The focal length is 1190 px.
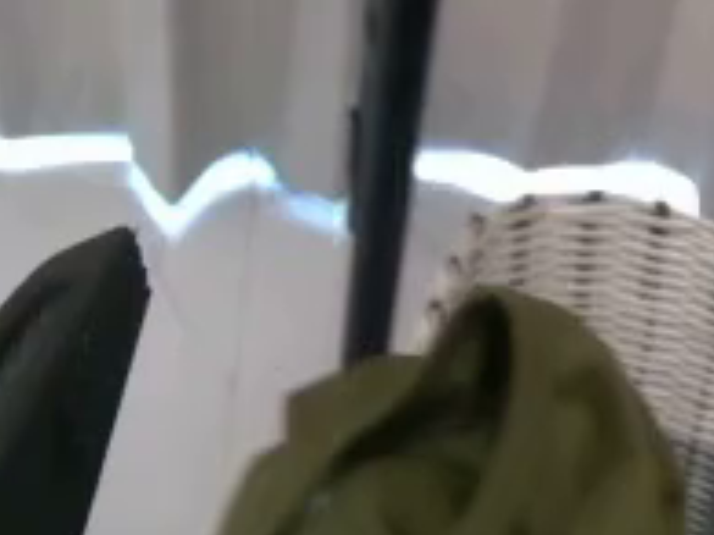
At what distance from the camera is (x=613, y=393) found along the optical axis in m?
0.351

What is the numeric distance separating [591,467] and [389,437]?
0.214 ft

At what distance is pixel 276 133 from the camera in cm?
123.2

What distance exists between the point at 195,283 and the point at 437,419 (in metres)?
0.809

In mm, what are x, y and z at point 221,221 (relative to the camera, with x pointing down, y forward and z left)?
(-45, 1227, 132)

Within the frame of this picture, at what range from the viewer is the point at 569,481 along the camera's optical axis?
34.7 centimetres

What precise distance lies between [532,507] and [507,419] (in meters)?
0.027

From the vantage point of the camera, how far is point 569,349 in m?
0.346

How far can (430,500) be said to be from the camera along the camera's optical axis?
1.178 ft

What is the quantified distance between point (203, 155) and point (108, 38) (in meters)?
0.143

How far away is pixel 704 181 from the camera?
4.161ft

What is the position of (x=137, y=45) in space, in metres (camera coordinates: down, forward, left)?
(-0.207, 1.158, 0.202)

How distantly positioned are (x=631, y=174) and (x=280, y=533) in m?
0.975

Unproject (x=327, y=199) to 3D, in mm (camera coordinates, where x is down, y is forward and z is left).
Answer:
(-68, 1242, 26)

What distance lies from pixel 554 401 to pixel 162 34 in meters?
0.856

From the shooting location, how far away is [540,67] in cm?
121.0

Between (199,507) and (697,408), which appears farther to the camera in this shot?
(199,507)

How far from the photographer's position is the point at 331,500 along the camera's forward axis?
1.261 feet

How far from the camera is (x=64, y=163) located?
125.9 cm
